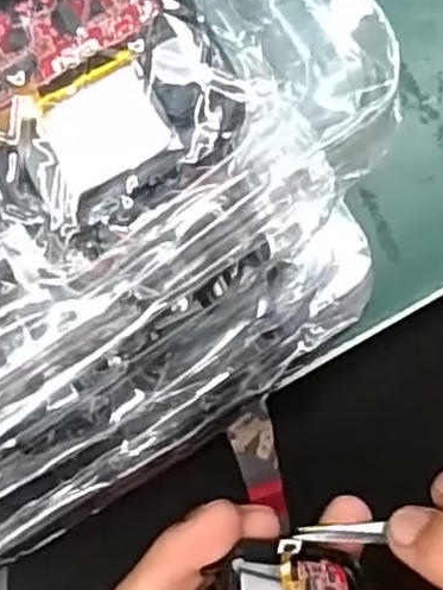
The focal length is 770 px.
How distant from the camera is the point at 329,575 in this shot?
0.22 m

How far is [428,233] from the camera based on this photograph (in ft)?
0.70

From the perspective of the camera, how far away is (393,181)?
0.21 m

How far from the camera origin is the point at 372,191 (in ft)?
0.70

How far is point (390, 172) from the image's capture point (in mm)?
214

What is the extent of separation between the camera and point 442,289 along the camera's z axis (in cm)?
21.2

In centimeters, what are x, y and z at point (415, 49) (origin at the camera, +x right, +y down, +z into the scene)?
(5.6, -7.2, 21.5)

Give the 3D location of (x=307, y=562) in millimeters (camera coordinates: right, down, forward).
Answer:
(24, 71, 218)

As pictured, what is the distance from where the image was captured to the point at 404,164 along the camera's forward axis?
0.21 m

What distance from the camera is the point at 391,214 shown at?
214 millimetres

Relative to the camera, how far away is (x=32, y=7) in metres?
0.12

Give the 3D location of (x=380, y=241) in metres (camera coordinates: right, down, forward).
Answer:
(0.045, -0.016, 0.214)
